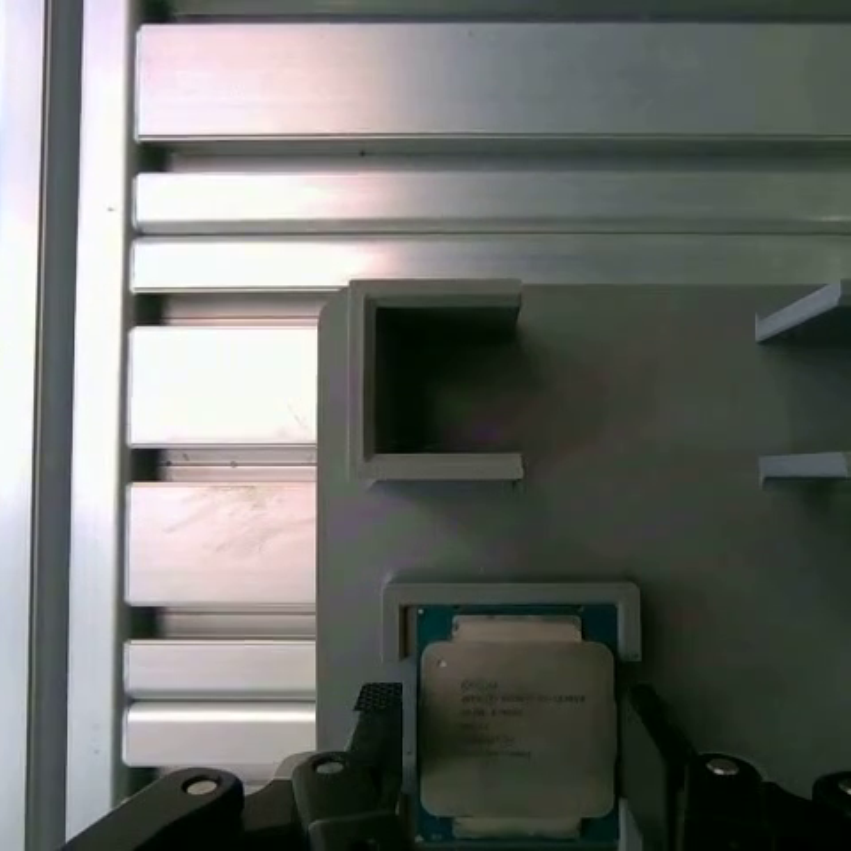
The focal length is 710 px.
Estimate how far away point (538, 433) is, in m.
0.172
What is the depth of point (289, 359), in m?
0.179
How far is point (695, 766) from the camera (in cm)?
11.1
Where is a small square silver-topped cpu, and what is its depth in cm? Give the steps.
Pixel: (516, 740)
Opposite edges: (418, 725), (615, 732)
Apparent size = √((615 − 418)² + (732 − 725)²) = 197 px
True size ≈ 4.3 cm
Distance from the camera = focal length × true size / apparent size = 710 × 4.3 / 197 = 15.5 cm
